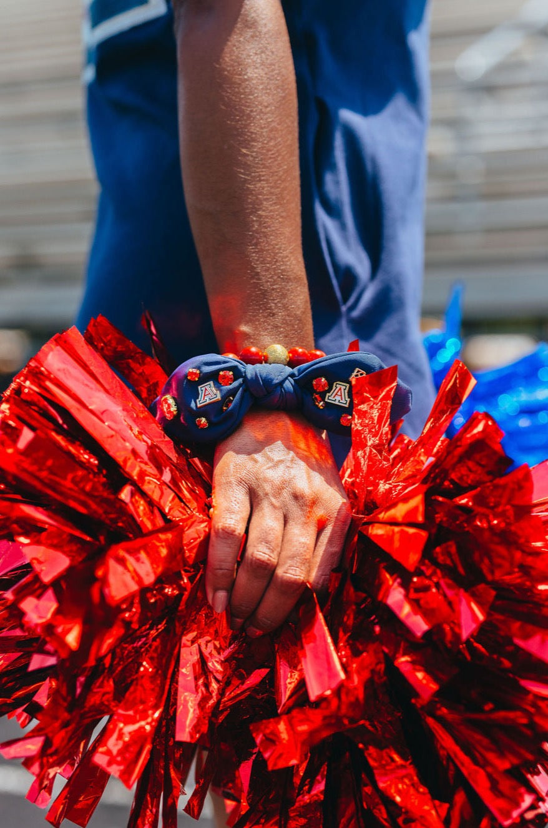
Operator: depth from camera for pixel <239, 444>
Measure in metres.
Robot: 0.838 metres.
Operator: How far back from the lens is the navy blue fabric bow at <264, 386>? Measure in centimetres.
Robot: Around 84.1 centimetres.
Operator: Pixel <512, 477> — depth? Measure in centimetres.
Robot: Roughly 80.0 centimetres.
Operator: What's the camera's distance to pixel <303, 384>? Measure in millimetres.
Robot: That's 852 millimetres.
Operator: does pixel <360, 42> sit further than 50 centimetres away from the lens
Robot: yes
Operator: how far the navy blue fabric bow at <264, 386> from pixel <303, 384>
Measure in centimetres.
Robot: I get 2.8 centimetres.
